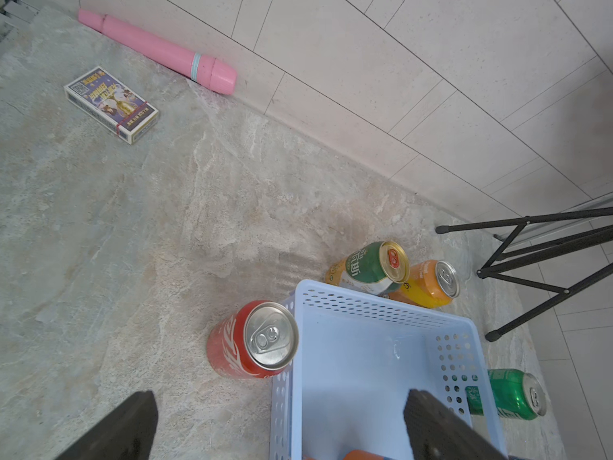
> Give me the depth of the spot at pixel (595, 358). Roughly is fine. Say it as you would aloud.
Twenty-six inches
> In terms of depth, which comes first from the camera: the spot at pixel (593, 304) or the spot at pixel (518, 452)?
The spot at pixel (518, 452)
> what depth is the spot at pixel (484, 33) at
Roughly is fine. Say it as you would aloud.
Seventeen inches
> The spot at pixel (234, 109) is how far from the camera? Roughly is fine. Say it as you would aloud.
Eighteen inches
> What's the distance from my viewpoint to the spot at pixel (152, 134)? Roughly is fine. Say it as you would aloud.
Fourteen inches
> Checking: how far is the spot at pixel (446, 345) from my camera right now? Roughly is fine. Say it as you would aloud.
Eighteen inches
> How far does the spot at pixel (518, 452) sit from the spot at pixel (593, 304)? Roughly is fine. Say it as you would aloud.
Sixteen inches
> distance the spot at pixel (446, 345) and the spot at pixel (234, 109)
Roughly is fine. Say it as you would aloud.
Twenty inches
